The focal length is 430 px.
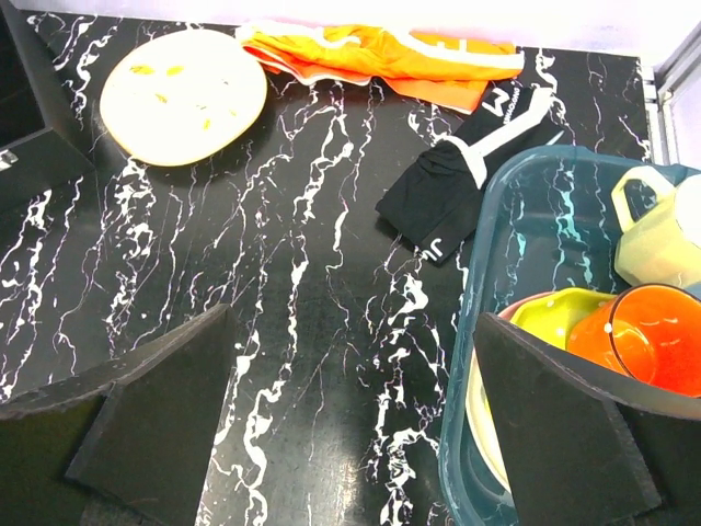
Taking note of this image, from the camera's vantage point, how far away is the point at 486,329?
0.446 ft

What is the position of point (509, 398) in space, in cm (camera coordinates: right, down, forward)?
(4.2, 3.5, 11.5)

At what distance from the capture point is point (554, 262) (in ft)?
1.489

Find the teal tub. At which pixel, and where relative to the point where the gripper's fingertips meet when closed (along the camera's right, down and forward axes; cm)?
(526, 219), offset (19.0, -7.2, 32.1)

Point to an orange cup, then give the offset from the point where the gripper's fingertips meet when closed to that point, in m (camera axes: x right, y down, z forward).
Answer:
[647, 351], offset (0.267, 0.056, 0.234)

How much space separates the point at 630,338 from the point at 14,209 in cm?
67.5

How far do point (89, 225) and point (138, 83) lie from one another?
0.193 metres

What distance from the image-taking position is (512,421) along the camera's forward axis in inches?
4.47

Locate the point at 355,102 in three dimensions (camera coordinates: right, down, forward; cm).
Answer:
(0.1, -20.6, 53.4)

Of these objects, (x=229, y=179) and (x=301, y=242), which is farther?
(x=229, y=179)

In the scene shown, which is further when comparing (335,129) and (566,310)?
(335,129)

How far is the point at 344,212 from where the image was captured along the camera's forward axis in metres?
0.483

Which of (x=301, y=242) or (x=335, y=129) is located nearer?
(x=301, y=242)

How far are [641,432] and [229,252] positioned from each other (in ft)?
1.472

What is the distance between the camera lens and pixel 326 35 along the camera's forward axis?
53.9 centimetres

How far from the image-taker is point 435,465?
15.47 inches

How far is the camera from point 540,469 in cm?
9.6

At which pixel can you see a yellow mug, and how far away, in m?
(657, 236), 0.367 m

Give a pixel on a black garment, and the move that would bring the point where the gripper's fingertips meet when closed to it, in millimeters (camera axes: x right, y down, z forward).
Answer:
[460,181], offset (116, -113, 314)

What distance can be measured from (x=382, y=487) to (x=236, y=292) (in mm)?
240

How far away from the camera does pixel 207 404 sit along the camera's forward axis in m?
0.124
